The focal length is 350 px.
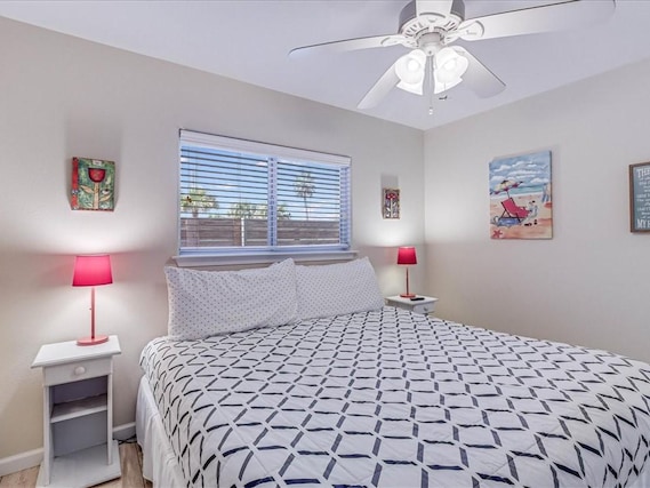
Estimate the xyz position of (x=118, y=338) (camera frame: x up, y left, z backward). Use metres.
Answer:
(-0.60, 1.29, -2.22)

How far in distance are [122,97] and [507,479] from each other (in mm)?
2731

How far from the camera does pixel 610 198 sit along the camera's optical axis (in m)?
2.54

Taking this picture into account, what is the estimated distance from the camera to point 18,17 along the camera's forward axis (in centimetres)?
197

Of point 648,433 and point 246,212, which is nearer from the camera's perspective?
point 648,433

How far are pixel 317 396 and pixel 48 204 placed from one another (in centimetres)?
191

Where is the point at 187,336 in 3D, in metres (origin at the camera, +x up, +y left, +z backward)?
(-0.55, 0.81, -2.09)

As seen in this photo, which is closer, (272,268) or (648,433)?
(648,433)

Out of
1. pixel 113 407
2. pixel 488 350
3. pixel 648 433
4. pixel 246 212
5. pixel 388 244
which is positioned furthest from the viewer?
pixel 388 244

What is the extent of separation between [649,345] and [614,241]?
732 millimetres

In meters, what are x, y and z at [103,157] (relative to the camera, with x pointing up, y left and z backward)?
(0.54, 1.38, -2.22)

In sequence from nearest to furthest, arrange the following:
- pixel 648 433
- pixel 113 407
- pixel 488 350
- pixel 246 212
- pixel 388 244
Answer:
pixel 648 433, pixel 488 350, pixel 113 407, pixel 246 212, pixel 388 244

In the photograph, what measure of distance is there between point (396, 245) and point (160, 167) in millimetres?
2332

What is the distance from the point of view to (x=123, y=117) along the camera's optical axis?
2.29 metres

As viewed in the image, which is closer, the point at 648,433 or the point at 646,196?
the point at 648,433

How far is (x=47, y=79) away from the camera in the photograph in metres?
2.07

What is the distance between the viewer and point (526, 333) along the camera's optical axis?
120 inches

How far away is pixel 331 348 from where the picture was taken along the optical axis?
1931 millimetres

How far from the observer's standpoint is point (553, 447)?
1.00 meters

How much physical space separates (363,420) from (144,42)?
2.46 metres

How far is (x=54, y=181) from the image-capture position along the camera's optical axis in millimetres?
2086

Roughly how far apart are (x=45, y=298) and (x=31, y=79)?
126 cm

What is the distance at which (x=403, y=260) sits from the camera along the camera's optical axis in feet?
11.1
